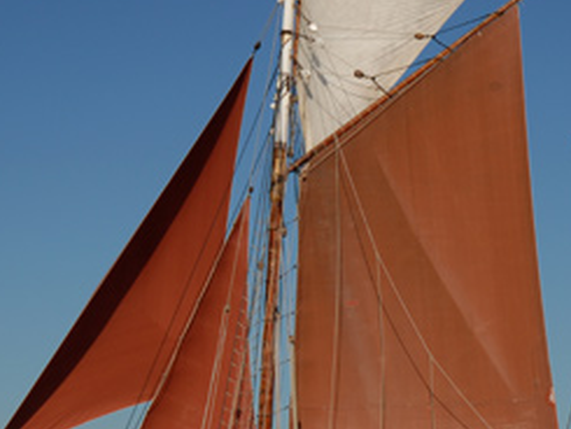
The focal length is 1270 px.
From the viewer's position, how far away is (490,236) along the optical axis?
37215 mm

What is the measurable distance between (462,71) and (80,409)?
14766 millimetres

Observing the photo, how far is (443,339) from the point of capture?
36.9 metres

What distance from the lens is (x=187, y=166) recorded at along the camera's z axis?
37.0 metres

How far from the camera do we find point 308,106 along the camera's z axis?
135ft

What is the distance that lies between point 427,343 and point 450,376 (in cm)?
117

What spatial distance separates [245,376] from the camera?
38.6m

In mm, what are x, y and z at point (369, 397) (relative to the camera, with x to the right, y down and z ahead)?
(2445, 5353, 37131)

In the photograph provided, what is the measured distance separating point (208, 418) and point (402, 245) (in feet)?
25.0

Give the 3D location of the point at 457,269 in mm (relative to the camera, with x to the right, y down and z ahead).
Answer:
(5048, 1604, 37083)

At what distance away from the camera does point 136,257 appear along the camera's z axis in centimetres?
3633

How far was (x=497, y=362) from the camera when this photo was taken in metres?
36.6

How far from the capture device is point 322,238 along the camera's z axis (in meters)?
38.1

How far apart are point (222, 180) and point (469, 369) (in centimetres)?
919

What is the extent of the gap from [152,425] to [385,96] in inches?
463

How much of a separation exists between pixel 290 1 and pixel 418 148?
7.29m

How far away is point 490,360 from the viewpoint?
36.6 meters

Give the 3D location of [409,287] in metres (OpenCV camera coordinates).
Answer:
(3.61, 2.15, 37.20)
